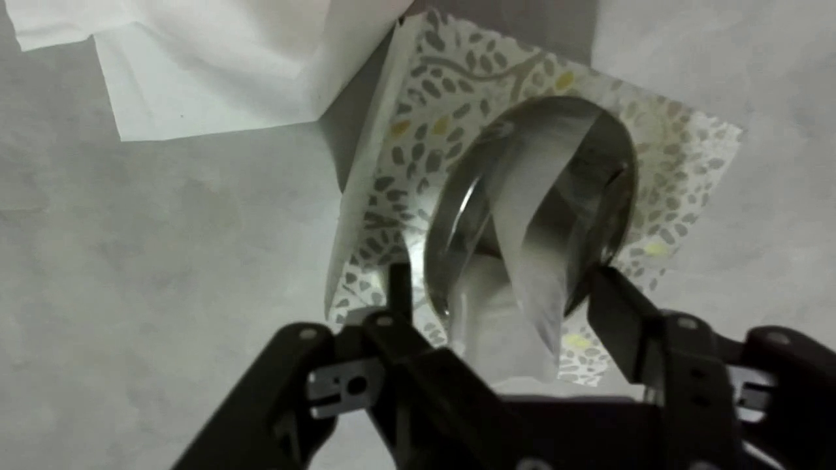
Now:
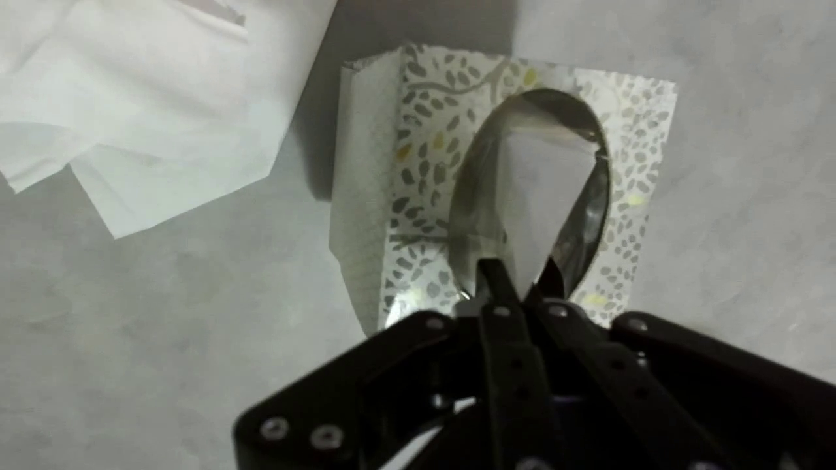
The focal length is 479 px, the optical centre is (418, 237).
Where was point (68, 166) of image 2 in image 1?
[91, 38]
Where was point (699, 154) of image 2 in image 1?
[781, 232]
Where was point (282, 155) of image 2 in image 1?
[339, 101]
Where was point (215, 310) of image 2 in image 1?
[209, 254]
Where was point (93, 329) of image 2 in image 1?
[64, 237]
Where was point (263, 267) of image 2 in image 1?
[278, 222]
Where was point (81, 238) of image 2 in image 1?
[82, 129]
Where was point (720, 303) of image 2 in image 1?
hidden
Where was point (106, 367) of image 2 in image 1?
[67, 283]
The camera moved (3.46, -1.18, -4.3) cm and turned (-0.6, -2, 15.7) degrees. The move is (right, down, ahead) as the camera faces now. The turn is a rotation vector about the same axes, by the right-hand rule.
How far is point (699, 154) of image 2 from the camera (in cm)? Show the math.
Same point in image 1: (781, 232)
Lens distortion: small
Without the rotation = (781, 232) rotated by (0.6, 2, -15.7) degrees = (792, 124)
Disparity in x = 792 − 699 = 93 px
Pixels from centre = 792 − 418 = 374 px
Depth = (focal length × move right − pixels from centre × move ahead) ÷ disparity = (479 × 3.46 − 374 × (-4.3)) ÷ 93 = (1657.34 − (-1608.2)) ÷ 93 = 3265.54 ÷ 93 = 35.1 cm
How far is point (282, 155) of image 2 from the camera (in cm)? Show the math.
Same point in image 1: (339, 101)
Lens distortion: small
Without the rotation = (339, 101) rotated by (0.6, 2, -15.7) degrees = (321, 121)
Disparity in x = 321 − 282 = 39 px
Pixels from centre = 321 − 418 = -97 px
Depth = (focal length × move right − pixels from centre × move ahead) ÷ disparity = (479 × 3.46 − (-97) × (-4.3)) ÷ 39 = (1657.34 − 417.1) ÷ 39 = 1240.24 ÷ 39 = 31.8 cm
